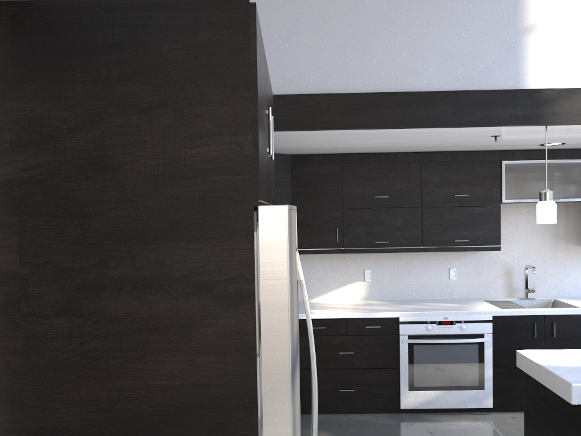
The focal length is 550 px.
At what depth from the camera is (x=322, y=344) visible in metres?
4.71

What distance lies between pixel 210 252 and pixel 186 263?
0.18ft

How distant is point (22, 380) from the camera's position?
1.13 m

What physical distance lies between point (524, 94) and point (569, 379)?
1.49 metres

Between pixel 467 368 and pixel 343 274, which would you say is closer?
pixel 467 368

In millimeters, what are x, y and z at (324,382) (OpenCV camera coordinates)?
(294, 1410, 4711)

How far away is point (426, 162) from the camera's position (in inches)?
198

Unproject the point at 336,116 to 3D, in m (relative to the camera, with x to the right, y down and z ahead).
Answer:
(0.25, -0.55, 3.01)

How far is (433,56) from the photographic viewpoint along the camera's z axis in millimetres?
3031

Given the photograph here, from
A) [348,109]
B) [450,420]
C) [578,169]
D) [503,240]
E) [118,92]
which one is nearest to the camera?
[118,92]

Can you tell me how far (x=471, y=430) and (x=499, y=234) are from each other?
1.74m

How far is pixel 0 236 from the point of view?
1.12 m

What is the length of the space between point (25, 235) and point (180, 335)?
1.24 feet

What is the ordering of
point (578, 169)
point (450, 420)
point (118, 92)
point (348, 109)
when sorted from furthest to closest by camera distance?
point (578, 169) > point (450, 420) > point (348, 109) > point (118, 92)

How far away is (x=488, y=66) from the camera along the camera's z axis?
3027 mm

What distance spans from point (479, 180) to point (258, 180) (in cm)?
429

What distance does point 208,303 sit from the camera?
3.68ft

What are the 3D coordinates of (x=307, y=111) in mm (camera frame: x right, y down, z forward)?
(94, -575, 3010)

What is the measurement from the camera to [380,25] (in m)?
3.03

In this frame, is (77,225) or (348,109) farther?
(348,109)

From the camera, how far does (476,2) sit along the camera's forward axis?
9.93ft

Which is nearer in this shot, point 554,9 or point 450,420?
point 554,9

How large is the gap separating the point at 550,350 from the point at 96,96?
9.30 ft
